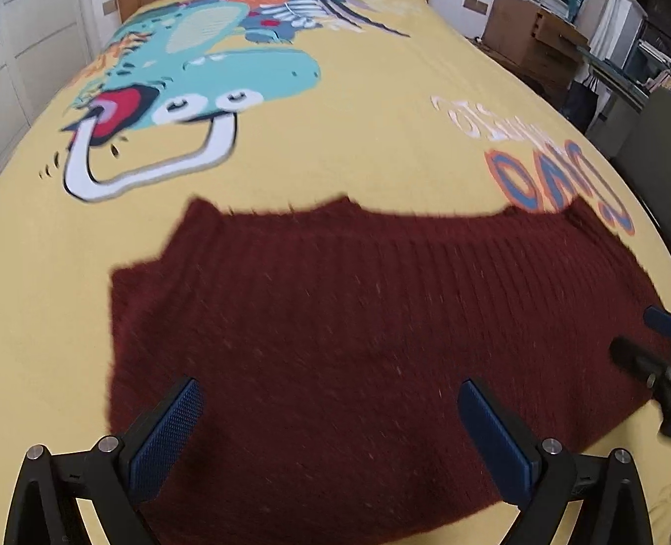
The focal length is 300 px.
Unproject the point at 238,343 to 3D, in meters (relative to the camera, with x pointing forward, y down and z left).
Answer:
(0.164, 0.040, 0.055)

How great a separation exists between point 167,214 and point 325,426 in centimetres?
21.6

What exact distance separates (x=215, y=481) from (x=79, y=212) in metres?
0.299

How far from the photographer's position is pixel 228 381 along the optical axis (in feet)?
0.497

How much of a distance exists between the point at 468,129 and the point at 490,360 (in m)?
0.330

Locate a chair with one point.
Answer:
(661,165)

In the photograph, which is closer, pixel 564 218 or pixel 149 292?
pixel 149 292

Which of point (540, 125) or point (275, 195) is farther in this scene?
point (540, 125)

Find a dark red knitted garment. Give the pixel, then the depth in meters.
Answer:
(366, 343), 0.175 meters

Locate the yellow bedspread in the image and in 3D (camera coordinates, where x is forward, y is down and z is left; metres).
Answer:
(375,154), at (0.298, -0.122, -0.042)

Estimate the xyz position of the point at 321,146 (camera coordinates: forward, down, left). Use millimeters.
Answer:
(300, -132, 14)

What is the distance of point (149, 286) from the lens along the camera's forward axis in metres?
0.168

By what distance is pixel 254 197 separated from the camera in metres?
0.252

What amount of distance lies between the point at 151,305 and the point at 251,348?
0.069 meters

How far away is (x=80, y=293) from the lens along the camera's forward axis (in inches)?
7.55

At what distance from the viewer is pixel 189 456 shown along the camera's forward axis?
0.122m

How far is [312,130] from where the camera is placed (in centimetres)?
31.6

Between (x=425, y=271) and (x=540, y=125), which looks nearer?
(x=425, y=271)

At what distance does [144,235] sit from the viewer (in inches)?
8.84

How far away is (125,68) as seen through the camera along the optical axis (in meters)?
0.449
